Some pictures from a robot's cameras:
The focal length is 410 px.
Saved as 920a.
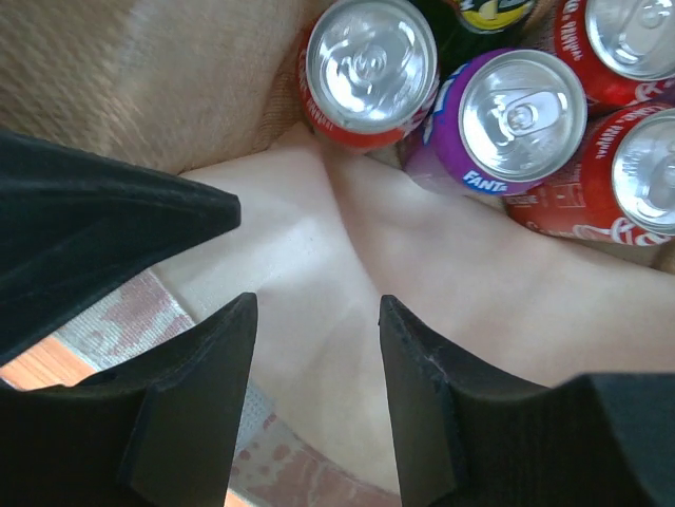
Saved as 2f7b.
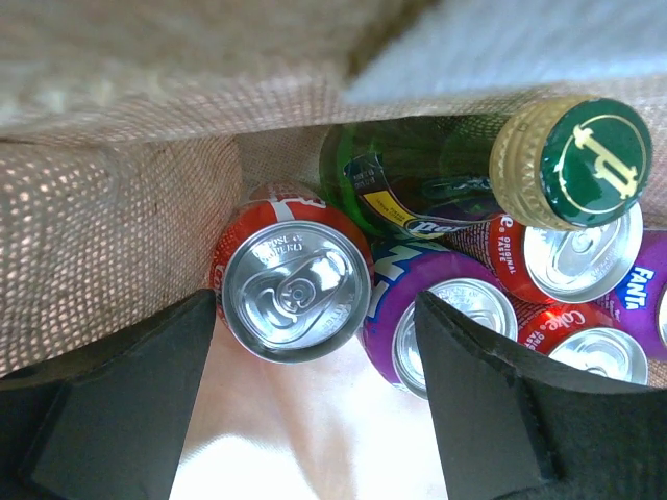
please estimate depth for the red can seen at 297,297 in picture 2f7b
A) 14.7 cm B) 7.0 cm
A
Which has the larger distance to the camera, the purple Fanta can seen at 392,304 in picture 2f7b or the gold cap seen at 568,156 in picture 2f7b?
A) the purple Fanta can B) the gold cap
A
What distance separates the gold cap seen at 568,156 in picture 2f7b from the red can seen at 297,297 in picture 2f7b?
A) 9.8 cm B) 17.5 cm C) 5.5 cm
A
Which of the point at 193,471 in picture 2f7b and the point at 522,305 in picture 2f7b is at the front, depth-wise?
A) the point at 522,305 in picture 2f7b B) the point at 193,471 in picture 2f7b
B
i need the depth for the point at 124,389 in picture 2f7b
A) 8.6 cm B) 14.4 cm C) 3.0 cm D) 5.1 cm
A
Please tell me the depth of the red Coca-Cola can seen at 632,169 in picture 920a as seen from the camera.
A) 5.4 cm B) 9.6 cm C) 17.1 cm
C
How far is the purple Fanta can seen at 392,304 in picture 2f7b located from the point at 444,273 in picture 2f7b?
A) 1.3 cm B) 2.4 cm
B
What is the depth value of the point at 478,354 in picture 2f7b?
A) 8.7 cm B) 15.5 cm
A
